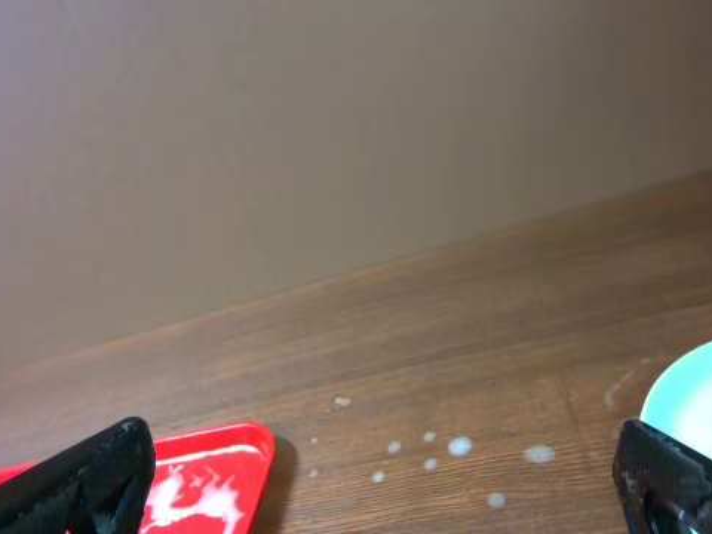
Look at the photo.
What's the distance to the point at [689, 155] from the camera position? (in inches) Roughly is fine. Roughly 22 in from the viewpoint.
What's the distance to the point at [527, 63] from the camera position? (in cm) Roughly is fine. Around 52 cm.
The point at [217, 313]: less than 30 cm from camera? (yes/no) No
